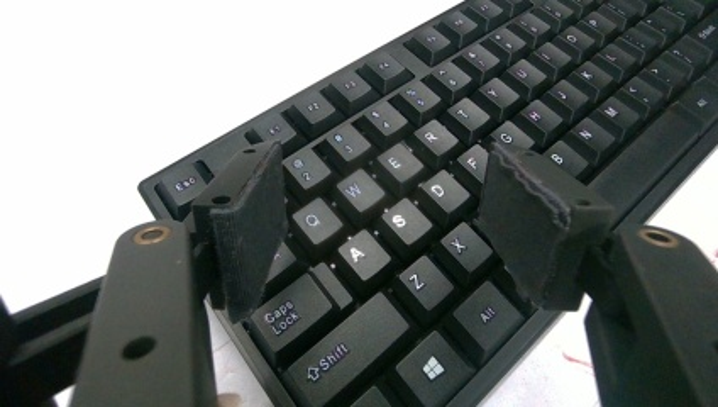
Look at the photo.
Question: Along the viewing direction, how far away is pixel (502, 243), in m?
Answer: 0.094

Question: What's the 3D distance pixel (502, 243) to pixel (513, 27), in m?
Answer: 0.130

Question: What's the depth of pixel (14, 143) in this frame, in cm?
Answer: 16.0

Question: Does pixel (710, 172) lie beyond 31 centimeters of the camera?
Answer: No

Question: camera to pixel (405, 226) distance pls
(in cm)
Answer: 12.4

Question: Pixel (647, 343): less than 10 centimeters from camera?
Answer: Yes

